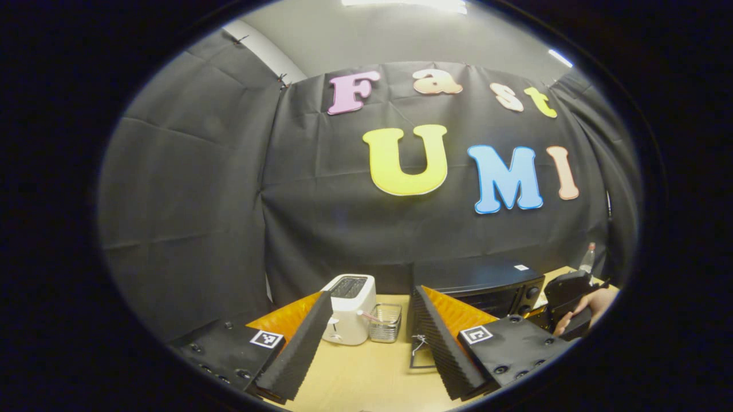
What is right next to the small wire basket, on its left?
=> a white toaster
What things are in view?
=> toaster, wire basket, black oven, colorful letters, black curtain, gripper jaws, a hand
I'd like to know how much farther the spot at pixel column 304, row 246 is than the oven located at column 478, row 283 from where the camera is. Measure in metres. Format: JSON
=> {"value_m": 0.443}
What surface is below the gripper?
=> It is a light wood-colored tabletop.
